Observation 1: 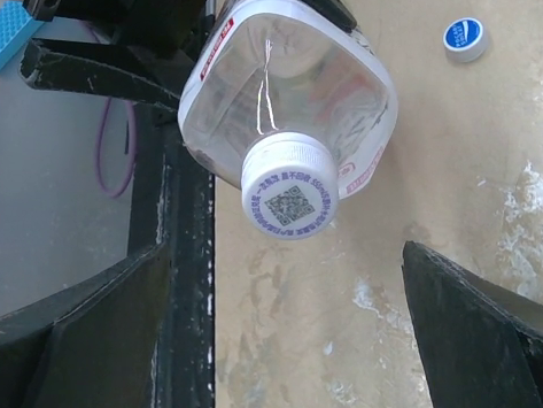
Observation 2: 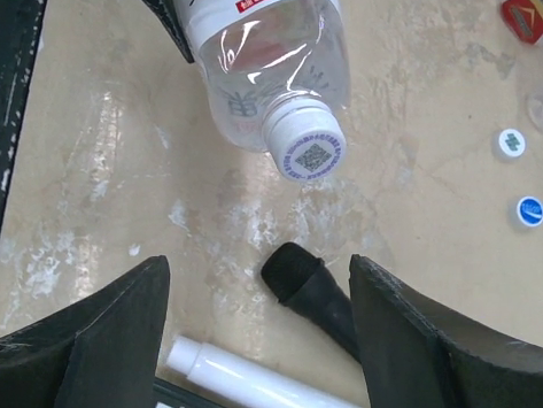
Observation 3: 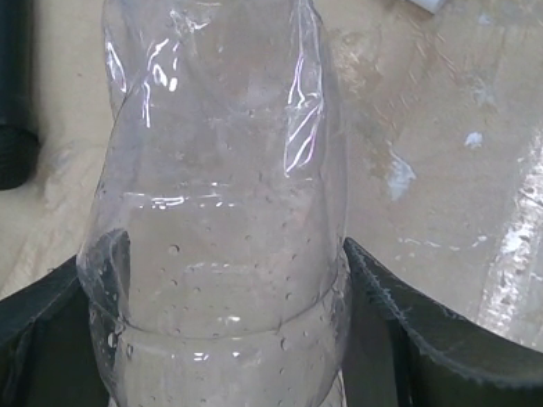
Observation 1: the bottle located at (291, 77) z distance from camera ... 15.8 centimetres
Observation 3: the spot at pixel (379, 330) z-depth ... 9.2 centimetres
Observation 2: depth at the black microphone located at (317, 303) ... 34.8 centimetres
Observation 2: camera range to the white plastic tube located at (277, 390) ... 34.3 centimetres
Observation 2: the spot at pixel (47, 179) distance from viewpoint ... 37.2 centimetres
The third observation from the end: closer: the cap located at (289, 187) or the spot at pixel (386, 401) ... the cap located at (289, 187)
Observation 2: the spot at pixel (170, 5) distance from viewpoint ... 23.5 centimetres
